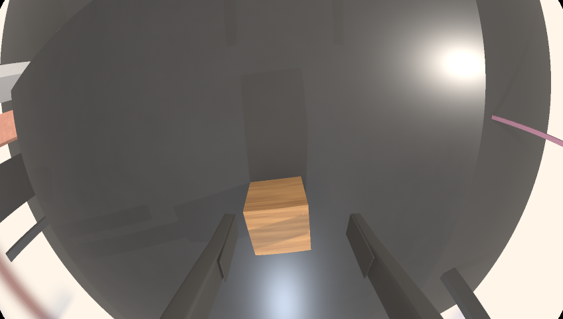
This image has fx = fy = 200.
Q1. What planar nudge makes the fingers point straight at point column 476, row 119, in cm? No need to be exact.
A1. right by 24 centimetres; up by 8 centimetres

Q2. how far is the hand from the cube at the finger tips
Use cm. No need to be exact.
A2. 2 centimetres

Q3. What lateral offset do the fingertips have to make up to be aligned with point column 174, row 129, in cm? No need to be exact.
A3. left by 11 centimetres

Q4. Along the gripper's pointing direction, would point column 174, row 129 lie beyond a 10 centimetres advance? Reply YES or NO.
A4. NO

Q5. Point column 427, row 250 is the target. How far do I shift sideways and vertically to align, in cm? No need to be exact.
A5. right by 23 centimetres; down by 14 centimetres

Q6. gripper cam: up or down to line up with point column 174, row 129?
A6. up

